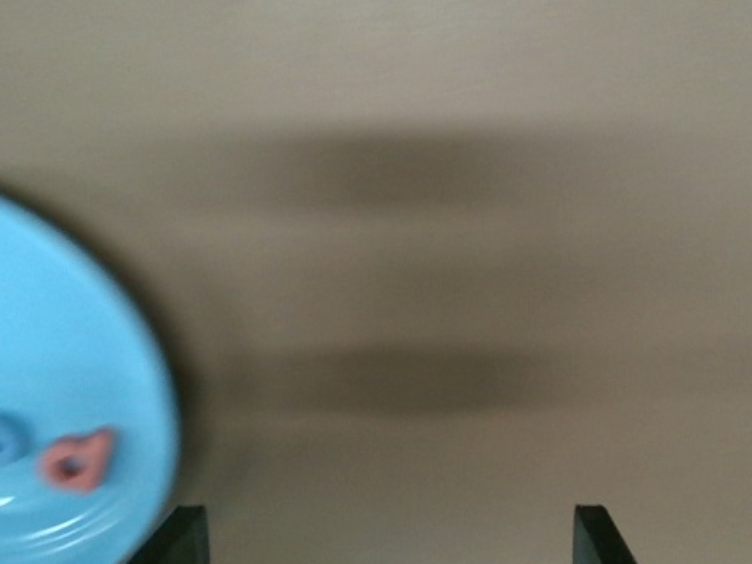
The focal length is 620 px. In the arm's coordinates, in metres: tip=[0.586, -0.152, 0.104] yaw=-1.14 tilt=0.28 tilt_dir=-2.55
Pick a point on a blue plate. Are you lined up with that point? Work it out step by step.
Blue plate: at (37, 353)
Where the gripper would land: (395, 338)
Error right in the image ≈ -0.149 m
Error up in the image ≈ 0.002 m
Image right, in the arm's axes = (cos(yaw), sin(yaw)) = (cos(-1.14), sin(-1.14)) = (0.418, -0.909)
Image up, in the arm's axes = (-sin(yaw), cos(yaw)) = (0.909, 0.418)
Move = error right * image right + error up * image up = -0.149 * (0.418, -0.909) + 0.002 * (0.909, 0.418) = (-0.060, 0.136) m
Target = tip + move = (0.586, -0.152) + (-0.060, 0.136) = (0.526, -0.016) m
Length of the move = sqrt((-0.060)^2 + 0.136^2) = 0.149 m
Lined up (within 0.02 m)? 0.149 >= 0.02, so no
